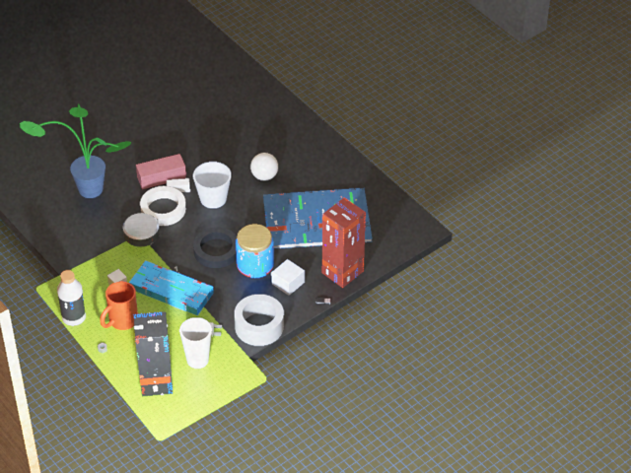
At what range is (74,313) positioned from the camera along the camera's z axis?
13.086 feet

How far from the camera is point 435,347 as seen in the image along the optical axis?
4.88 meters

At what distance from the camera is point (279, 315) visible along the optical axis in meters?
3.98

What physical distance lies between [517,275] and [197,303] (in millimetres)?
1331

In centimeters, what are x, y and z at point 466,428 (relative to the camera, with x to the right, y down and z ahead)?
(40.2, 51.0, 469.8)

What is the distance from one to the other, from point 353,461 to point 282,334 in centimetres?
74.2

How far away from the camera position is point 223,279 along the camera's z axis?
4.11 metres

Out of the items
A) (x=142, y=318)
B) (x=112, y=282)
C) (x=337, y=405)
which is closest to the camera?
(x=142, y=318)

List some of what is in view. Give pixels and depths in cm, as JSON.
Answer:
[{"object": "book", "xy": [305, 215], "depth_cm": 423.5}, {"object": "box", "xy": [172, 288], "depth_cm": 406.1}]

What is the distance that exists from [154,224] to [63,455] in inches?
31.72

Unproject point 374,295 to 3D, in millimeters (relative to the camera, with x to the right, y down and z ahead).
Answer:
(166, 166, 5007)

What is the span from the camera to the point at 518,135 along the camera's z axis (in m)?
5.44

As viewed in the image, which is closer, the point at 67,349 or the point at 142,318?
the point at 142,318

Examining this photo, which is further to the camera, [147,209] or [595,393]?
[595,393]

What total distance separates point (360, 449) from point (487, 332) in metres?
0.54

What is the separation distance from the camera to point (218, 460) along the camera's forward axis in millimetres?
4625

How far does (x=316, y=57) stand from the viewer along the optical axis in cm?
567.6

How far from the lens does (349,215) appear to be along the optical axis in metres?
3.97
